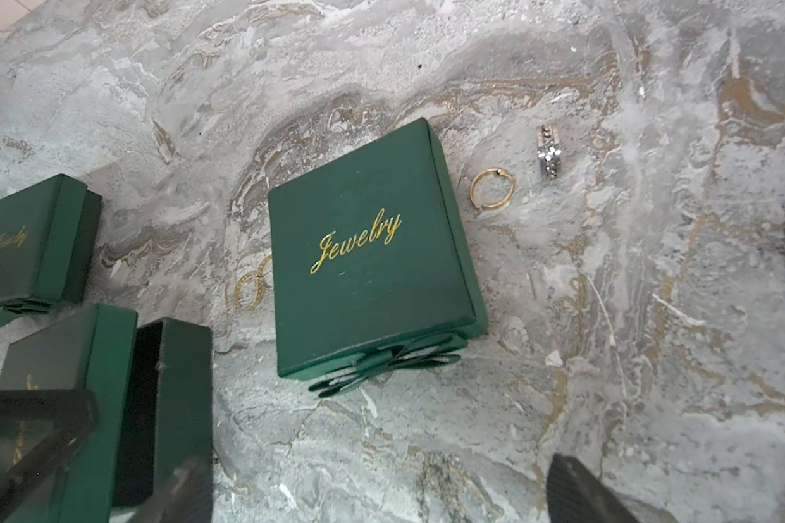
In the tool frame, what's the up-or-down component of the offset to the marble from the tool axis in inches? up by 0.3 inches
How far ahead, along the approach direction, is the dark green gold-lettered box near [377, 291] from the gripper fingers in inches? 3.1 inches
Quick one: depth of the marble in inches? 5.8 inches
